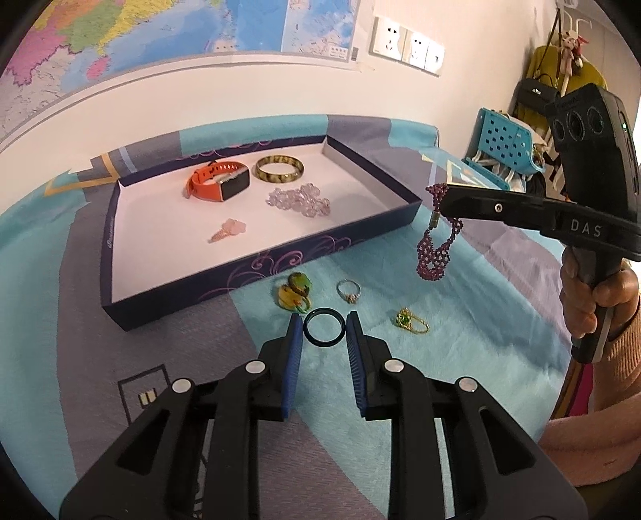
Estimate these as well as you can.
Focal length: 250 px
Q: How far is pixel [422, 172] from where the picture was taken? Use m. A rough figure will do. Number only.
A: 0.37
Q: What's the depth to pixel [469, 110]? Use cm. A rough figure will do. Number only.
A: 61
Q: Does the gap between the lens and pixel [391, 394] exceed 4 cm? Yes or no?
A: yes
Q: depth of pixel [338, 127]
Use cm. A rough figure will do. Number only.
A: 41
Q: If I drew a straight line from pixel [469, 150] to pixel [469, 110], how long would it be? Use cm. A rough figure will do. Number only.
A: 20
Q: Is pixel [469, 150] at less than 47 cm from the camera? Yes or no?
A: no
